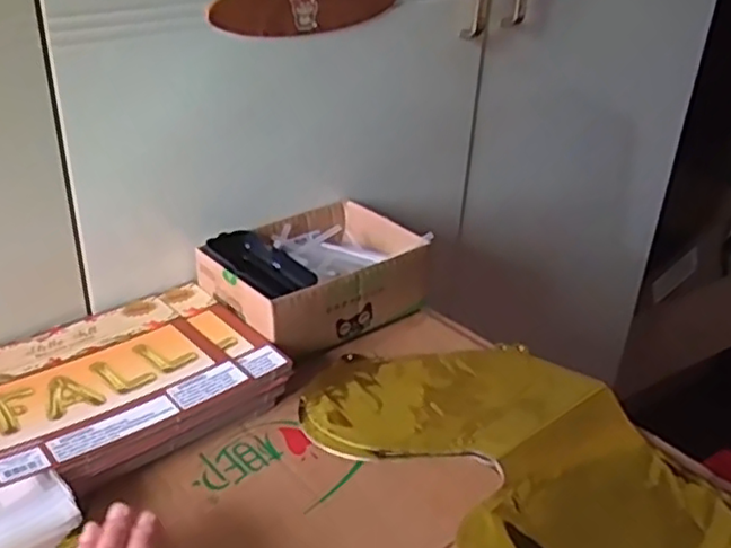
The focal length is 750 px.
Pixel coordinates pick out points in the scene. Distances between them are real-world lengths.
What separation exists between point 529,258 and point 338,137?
1.828ft

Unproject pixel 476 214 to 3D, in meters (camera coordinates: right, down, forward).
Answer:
(0.178, -0.095, 1.214)

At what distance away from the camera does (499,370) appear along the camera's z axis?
25.92 inches

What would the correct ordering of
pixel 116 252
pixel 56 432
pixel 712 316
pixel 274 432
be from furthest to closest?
pixel 712 316 > pixel 116 252 > pixel 274 432 > pixel 56 432

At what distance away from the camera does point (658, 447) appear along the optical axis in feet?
1.93

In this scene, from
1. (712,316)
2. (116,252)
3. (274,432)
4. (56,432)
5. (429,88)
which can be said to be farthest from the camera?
(712,316)

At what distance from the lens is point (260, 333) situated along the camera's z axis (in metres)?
0.63

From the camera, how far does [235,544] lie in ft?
1.56

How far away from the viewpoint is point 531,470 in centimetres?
55.1

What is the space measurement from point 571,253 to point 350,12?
29.29 inches

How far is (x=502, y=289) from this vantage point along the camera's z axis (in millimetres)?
1266

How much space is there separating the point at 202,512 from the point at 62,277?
0.844 feet

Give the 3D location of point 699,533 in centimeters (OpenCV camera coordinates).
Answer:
(22.0, 17.2, 50.8)

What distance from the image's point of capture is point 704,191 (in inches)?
68.28

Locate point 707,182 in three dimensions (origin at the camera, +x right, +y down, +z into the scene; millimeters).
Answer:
(770, -207, 1736)

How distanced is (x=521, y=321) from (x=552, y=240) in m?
0.15

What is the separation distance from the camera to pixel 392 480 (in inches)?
21.06

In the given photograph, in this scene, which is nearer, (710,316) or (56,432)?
(56,432)

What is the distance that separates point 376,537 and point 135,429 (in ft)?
0.60

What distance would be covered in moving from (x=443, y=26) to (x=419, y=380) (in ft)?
1.28

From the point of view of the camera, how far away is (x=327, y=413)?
59.3 cm

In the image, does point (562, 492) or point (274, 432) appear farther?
point (274, 432)

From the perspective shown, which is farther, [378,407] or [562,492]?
[378,407]
